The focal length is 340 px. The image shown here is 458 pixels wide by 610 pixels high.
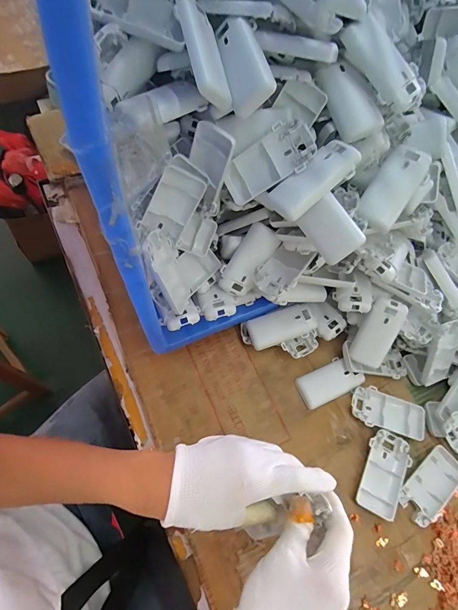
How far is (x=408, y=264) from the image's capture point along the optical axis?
0.44 meters

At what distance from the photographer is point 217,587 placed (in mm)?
359

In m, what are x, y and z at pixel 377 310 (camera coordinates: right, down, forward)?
(0.190, 0.007, 0.433)

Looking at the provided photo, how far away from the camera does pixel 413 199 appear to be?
36.4 cm

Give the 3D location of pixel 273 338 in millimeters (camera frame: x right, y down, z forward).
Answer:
(60, 45, 460)

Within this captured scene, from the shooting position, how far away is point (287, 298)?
426 mm

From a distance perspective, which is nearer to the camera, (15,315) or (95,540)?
(95,540)

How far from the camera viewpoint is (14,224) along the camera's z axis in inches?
42.61

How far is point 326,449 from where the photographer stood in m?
0.43

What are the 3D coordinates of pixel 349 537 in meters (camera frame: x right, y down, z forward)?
(0.102, 0.199, 0.288)

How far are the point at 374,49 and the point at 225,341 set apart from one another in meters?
0.36

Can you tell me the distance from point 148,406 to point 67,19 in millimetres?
393

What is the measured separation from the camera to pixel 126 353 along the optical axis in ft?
1.51

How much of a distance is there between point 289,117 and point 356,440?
0.39 m

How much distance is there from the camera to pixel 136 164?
23.3 centimetres

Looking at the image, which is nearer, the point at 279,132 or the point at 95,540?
the point at 279,132

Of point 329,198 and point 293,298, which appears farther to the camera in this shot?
point 293,298

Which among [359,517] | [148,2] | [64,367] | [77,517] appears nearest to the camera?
[148,2]

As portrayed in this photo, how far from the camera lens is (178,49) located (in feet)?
0.97

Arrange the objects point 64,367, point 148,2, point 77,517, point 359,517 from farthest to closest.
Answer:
point 64,367
point 77,517
point 359,517
point 148,2

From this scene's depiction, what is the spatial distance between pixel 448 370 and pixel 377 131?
0.33 metres

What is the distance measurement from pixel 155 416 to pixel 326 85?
427mm
